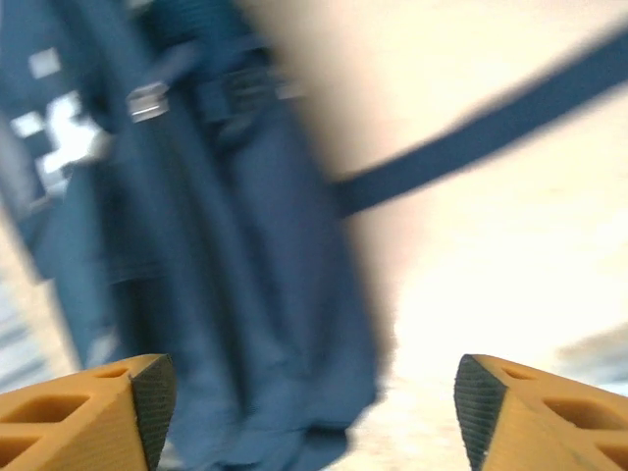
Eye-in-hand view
Comparing pixel (203, 145) with pixel (130, 437), the nearer to the camera is pixel (130, 437).
Between pixel (16, 180) and pixel (255, 351), the one closer to the camera is pixel (255, 351).
Pixel (294, 64) lies at roughly twenty-four centimetres from the camera.
Judging by eye, pixel (557, 69) is seventeen centimetres from the camera.
